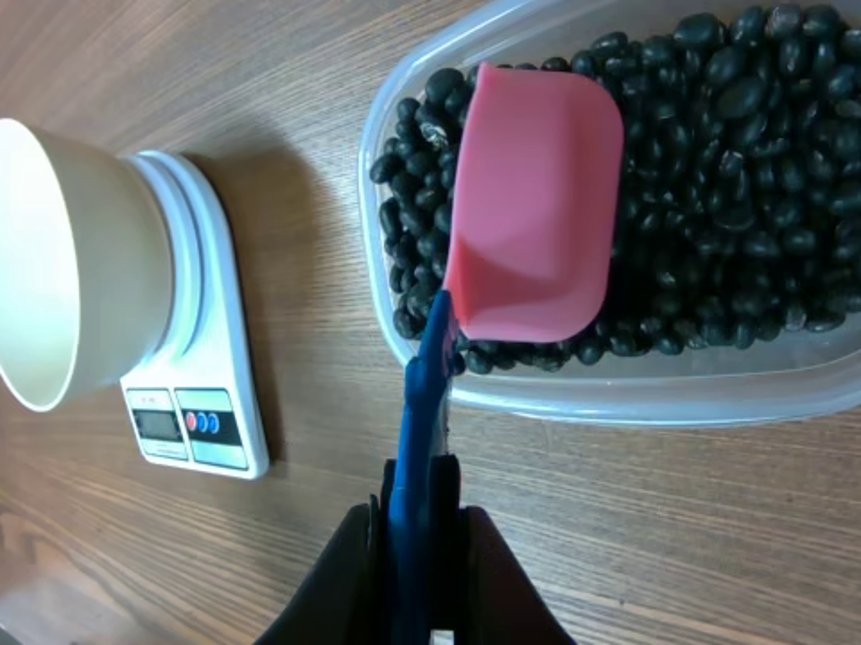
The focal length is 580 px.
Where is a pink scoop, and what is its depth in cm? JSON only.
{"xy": [540, 154], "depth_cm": 13.2}
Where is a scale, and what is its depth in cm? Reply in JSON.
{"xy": [189, 386], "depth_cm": 38.4}
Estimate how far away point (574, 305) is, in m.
0.14
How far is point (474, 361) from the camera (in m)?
0.18
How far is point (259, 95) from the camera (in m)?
0.34
